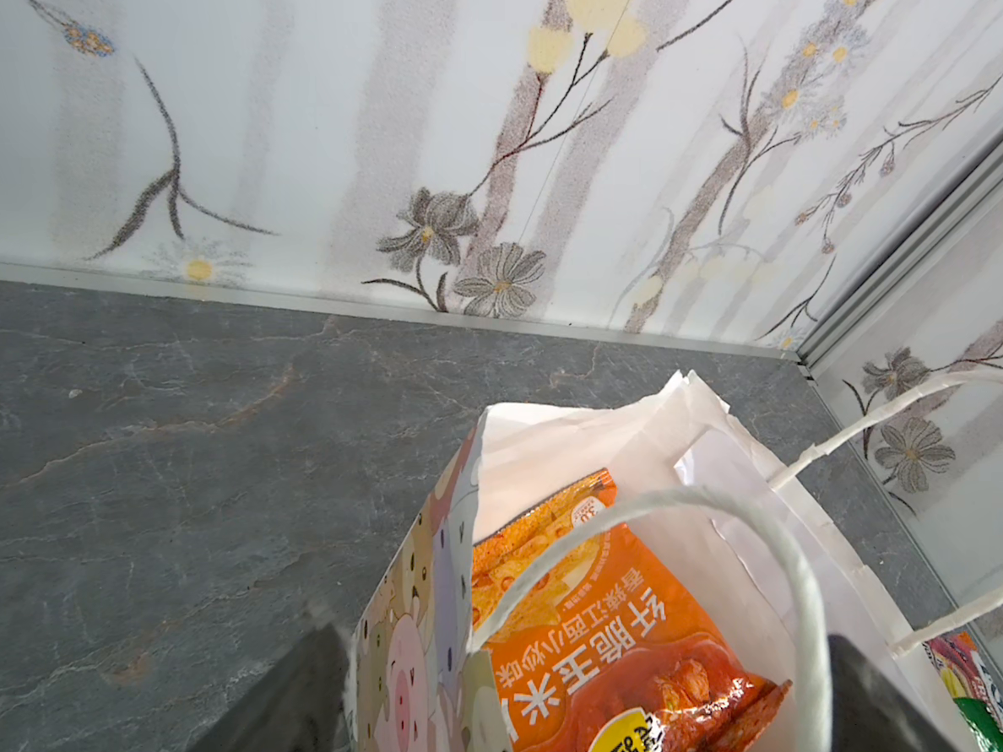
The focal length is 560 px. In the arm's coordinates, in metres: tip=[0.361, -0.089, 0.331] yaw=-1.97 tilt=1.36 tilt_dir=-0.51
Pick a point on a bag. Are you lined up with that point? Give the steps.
Bag: pixel (438, 745)
Where the gripper would land, going straight down: below the picture
Offset right in the picture ≈ 0.009 m
Offset up in the picture ≈ 0.017 m
Picture right, in the arm's axes = (cos(yaw), sin(yaw)) = (cos(-1.97), sin(-1.97)) = (-0.389, -0.921)
Picture up, in the arm's axes = (-sin(yaw), cos(yaw)) = (0.921, -0.389)
Move = offset right × picture right + offset up × picture up = 0.009 × (-0.389, -0.921) + 0.017 × (0.921, -0.389) = (0.012, -0.015) m
Target = tip + move = (0.361, -0.089) + (0.012, -0.015) = (0.373, -0.104) m
Distance to move = √(0.012² + (-0.015)²) = 0.019 m
Lined up (within 0.02 m)? 0.019 < 0.02, so yes
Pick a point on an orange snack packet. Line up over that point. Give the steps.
Orange snack packet: pixel (636, 706)
Where the gripper would land, going straight down: below the picture
Offset right in the picture ≈ 0.088 m
Offset up in the picture ≈ 0.040 m
Picture right, in the arm's axes = (cos(yaw), sin(yaw)) = (cos(-1.97), sin(-1.97)) = (-0.389, -0.921)
Picture up, in the arm's axes = (-sin(yaw), cos(yaw)) = (0.921, -0.389)
Move = offset right × picture right + offset up × picture up = 0.088 × (-0.389, -0.921) + 0.040 × (0.921, -0.389) = (0.003, -0.097) m
Target = tip + move = (0.361, -0.089) + (0.003, -0.097) = (0.364, -0.186) m
Distance to move = √(0.003² + (-0.097)²) = 0.097 m
Lined up to begin with (within 0.02 m)? 0.097 ≥ 0.02, so no
